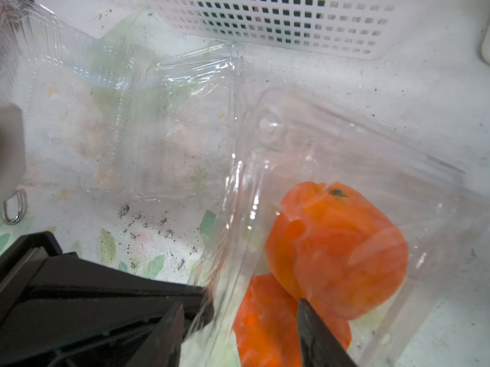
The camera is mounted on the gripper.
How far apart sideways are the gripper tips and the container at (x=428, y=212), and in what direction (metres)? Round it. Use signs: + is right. 0.18
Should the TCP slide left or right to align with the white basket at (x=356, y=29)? right
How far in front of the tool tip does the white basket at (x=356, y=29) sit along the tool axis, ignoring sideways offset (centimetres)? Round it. 18
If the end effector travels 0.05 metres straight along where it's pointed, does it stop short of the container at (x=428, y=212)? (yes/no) Yes.
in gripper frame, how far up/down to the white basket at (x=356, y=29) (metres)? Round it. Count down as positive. -0.13
